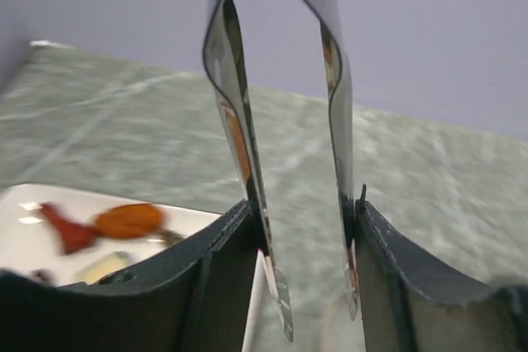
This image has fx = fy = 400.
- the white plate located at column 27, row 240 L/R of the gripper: left
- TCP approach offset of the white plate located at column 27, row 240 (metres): 0.084
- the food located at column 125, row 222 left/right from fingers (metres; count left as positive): +0.180
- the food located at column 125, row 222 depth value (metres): 0.367
